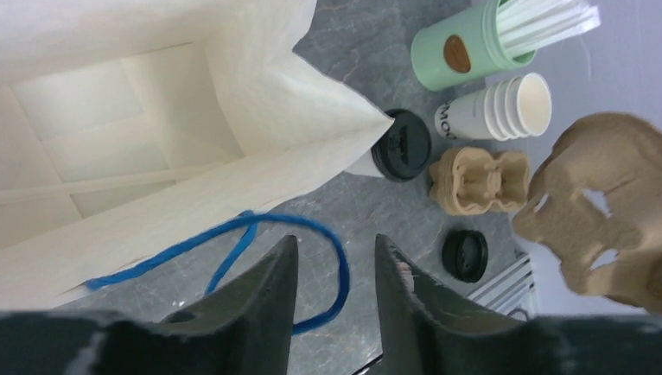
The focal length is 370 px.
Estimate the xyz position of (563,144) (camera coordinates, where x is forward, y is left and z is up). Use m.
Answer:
(0.223, -0.141, 0.026)

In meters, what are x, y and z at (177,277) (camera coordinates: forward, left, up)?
(0.421, 0.173, -0.102)

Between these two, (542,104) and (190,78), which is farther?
(542,104)

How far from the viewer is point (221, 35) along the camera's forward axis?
14.90 inches

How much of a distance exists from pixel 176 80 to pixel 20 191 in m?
0.183

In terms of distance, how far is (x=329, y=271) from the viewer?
0.528 metres

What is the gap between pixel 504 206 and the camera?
639 mm

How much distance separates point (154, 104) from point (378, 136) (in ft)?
0.959

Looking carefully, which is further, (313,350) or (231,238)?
(313,350)

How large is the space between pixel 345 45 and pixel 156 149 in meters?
0.298

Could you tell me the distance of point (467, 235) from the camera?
0.640 m

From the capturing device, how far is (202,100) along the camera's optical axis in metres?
0.434

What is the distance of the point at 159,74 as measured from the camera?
410 millimetres

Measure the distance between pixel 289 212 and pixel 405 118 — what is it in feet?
0.623

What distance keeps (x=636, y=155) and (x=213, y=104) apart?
1.303 feet

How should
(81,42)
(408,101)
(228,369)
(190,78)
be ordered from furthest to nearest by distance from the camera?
(408,101), (190,78), (81,42), (228,369)

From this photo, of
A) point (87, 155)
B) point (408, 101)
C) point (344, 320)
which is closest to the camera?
point (87, 155)

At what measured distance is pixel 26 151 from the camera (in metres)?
0.351

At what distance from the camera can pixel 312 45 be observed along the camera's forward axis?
514mm

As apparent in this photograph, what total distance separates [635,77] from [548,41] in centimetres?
17.7

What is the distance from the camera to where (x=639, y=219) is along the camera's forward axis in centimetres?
17.7

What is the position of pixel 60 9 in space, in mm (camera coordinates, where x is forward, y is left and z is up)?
(214, 152, 100)

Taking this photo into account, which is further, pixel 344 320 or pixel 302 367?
pixel 344 320
